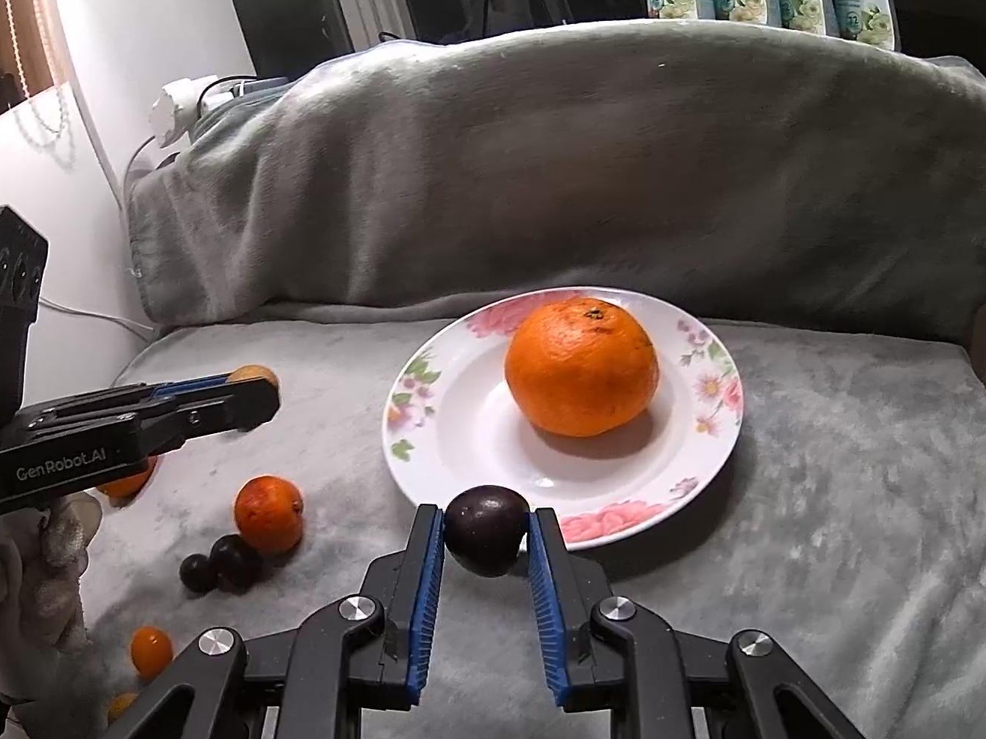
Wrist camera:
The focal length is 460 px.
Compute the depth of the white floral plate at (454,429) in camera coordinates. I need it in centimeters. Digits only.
24.3

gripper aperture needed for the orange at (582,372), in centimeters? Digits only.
6.9

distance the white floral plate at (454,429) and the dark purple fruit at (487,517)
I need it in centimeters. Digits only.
13.0

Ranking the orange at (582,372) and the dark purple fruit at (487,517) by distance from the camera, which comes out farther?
orange

